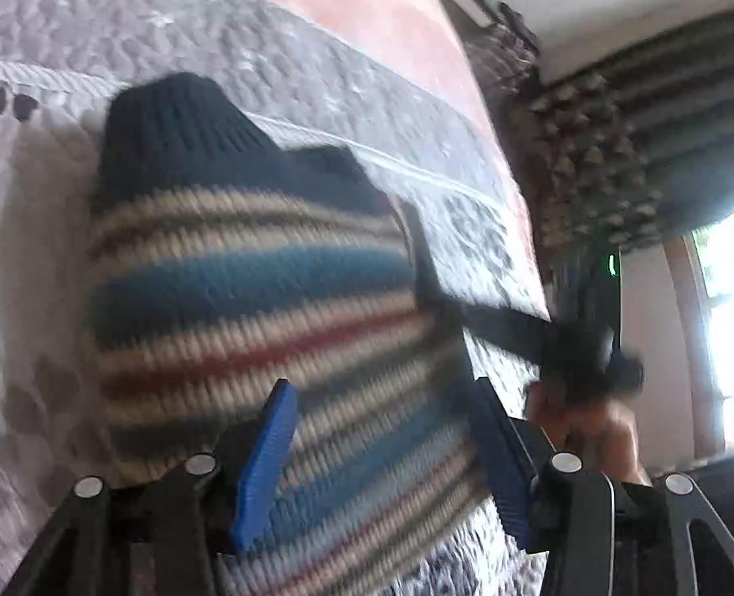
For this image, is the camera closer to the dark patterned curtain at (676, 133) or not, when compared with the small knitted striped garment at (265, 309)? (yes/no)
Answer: no
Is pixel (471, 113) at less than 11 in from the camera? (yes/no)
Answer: no
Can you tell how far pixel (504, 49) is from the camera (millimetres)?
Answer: 1635 mm, roughly.
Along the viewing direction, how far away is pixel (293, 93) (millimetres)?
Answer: Roughly 299 mm.
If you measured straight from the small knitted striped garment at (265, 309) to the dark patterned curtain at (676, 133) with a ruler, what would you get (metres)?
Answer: Roughly 2.405 m in a straight line.
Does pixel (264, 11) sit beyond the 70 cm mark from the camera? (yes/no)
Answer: no
